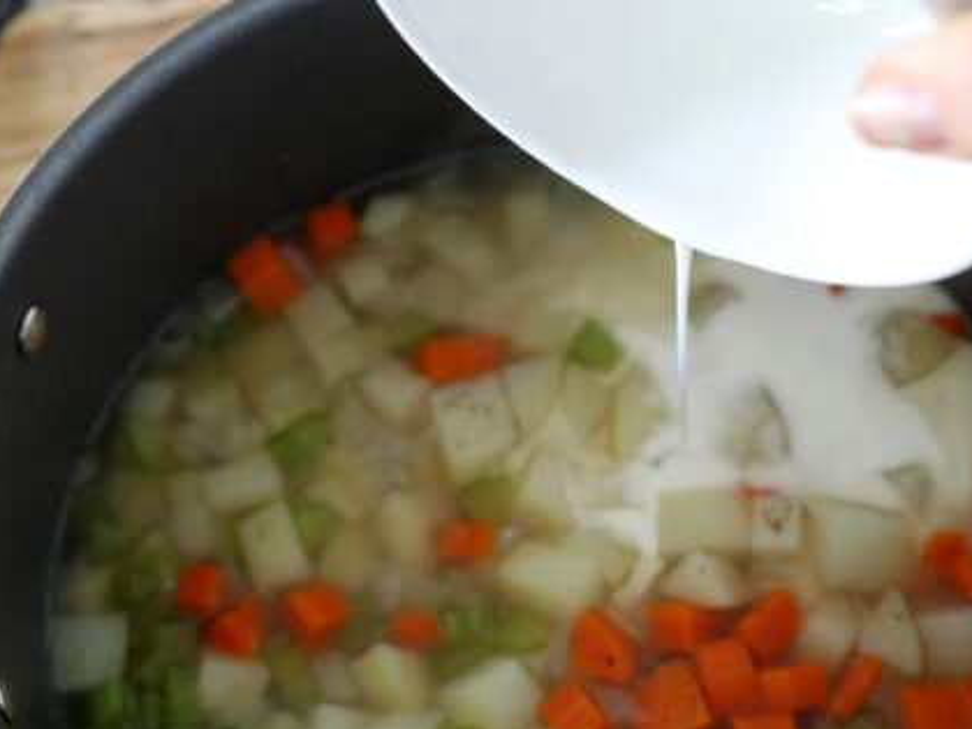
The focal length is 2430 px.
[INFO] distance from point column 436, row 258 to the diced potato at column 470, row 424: 4.8 cm
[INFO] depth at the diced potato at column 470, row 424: 50.6 cm
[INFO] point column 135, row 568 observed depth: 50.2 cm
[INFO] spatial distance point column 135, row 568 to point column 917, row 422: 16.5 cm
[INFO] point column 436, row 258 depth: 53.4 cm
